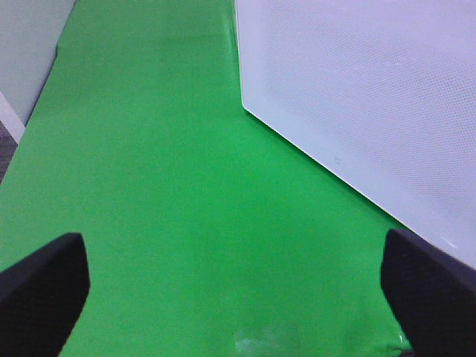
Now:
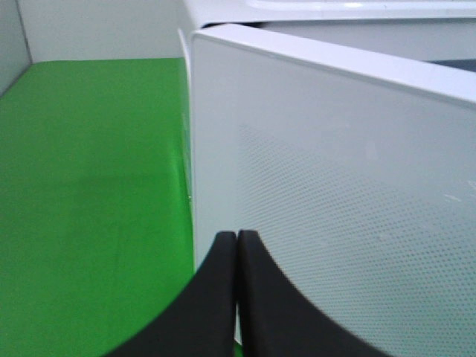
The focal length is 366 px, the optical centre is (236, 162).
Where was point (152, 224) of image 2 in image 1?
[213, 68]
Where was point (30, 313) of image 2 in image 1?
[144, 113]
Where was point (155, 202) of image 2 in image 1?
[215, 54]
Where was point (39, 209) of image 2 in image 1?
[137, 57]
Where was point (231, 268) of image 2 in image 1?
on the gripper
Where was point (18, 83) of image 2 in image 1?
out of view
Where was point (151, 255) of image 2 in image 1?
[214, 86]
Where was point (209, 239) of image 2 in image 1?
[250, 58]
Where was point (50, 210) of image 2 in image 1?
[144, 58]
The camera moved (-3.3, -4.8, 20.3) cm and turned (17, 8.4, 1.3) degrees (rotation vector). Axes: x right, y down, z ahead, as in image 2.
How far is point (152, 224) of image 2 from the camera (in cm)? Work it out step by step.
Match in image 1: (213, 68)
Lens distortion: small
Without the rotation = (213, 68) rotated by (-17, -8.4, -1.3) degrees = (159, 179)
Shift in y = 179 - 224 = -45 px
Pixels from centre = 179 - 162 = 17 px
Depth = (focal length * move down - pixels from centre * move ahead) / shift = (366 * (-4.8) - 17 * 20.3) / (-45) = (-1756.8 - 345.1) / (-45) = -2101.9 / (-45) = 46.7 cm
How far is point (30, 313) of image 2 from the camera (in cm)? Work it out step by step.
Match in image 1: (144, 113)
Lens distortion: small
Without the rotation = (144, 113) rotated by (-17, -8.4, -1.3) degrees = (83, 226)
Shift in y = 226 - 313 = -87 px
Pixels from centre = 226 - 162 = 64 px
Depth = (focal length * move down - pixels from centre * move ahead) / shift = (366 * (-4.8) - 64 * 20.3) / (-87) = (-1756.8 - 1299.2) / (-87) = -3056 / (-87) = 35.1 cm
